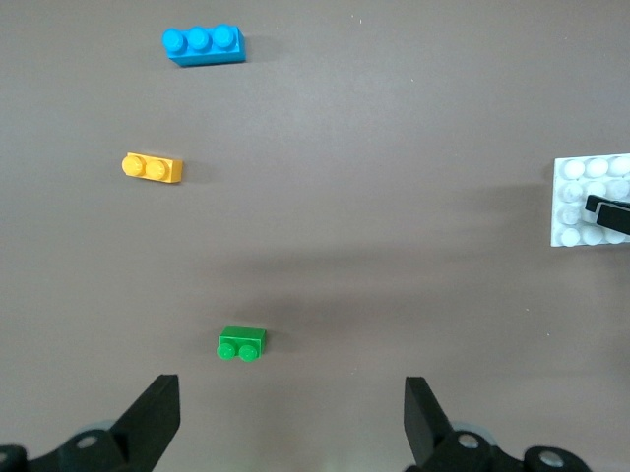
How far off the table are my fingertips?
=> I'd estimate 40.3 cm.
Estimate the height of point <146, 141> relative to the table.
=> Its height is 0.0 cm.
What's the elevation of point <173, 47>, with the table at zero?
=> Its height is 4.8 cm.
